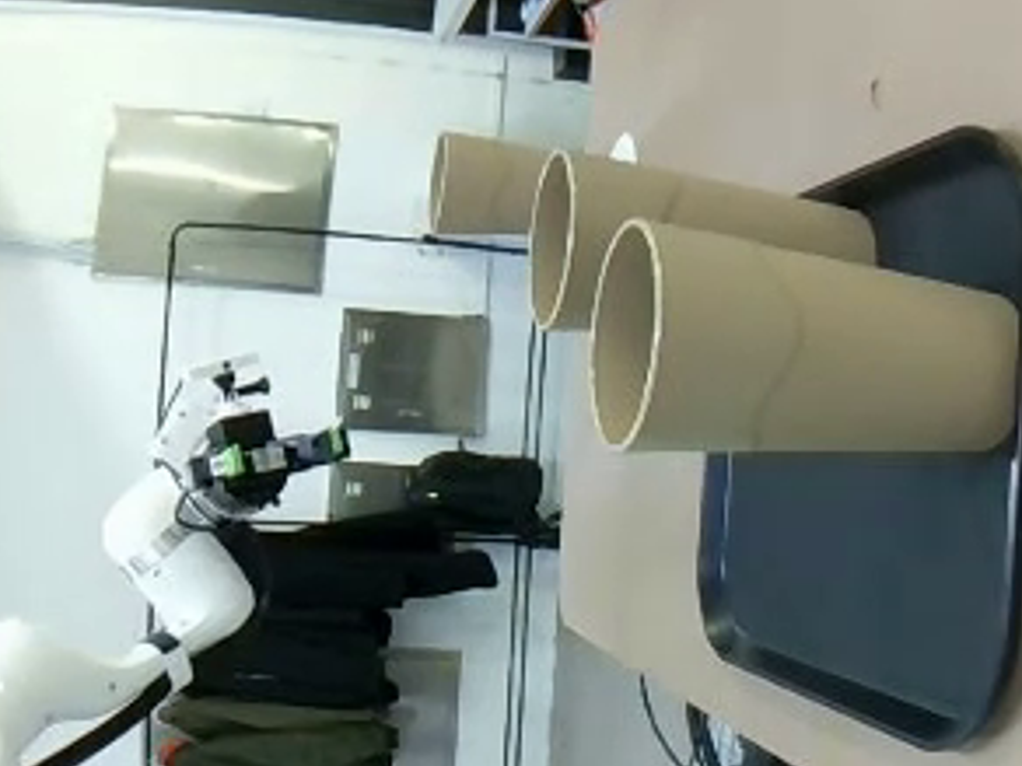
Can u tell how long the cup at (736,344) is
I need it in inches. 6.6
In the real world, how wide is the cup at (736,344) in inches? 2.8
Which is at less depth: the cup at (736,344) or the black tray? cup
